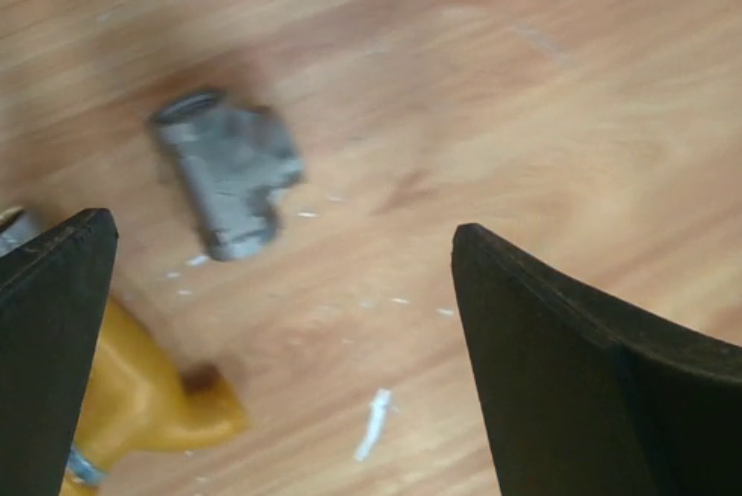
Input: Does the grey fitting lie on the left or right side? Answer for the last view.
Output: left
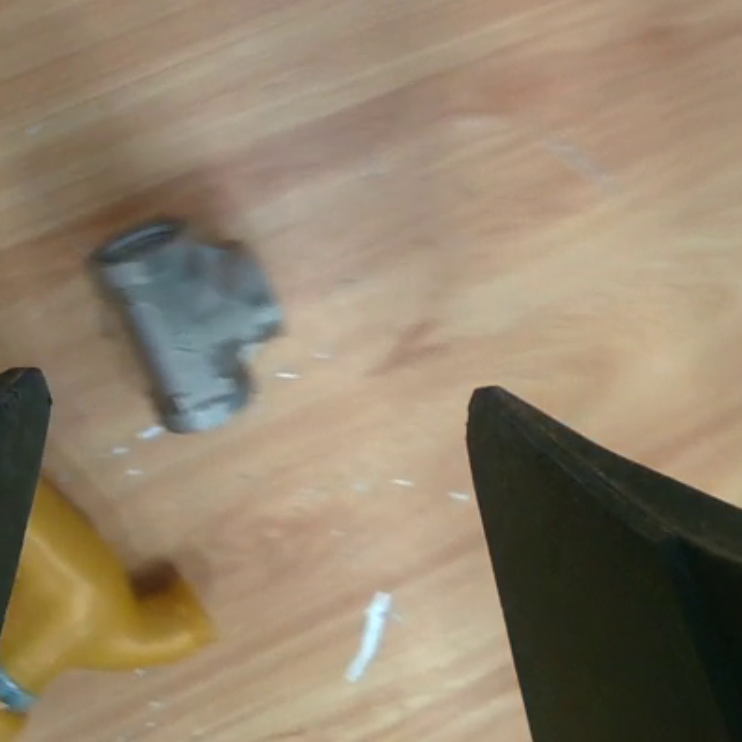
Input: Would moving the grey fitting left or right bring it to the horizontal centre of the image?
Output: right
